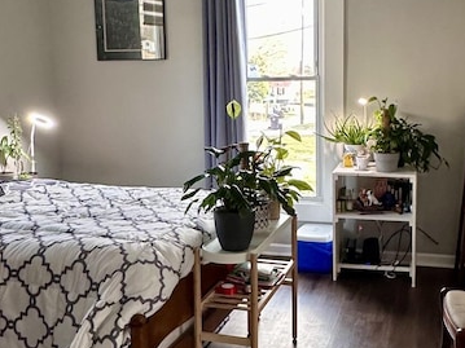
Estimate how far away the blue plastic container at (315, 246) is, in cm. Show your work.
Opposite edges: (315, 223), (315, 275)
Actual size: about 37.3 cm
Size in pixels = 275 - 223 = 52 px
Focal length: about 580 px
Depth = focal length * actual size / size in pixels = 580 * 37.3 / 52 = 416.0 cm
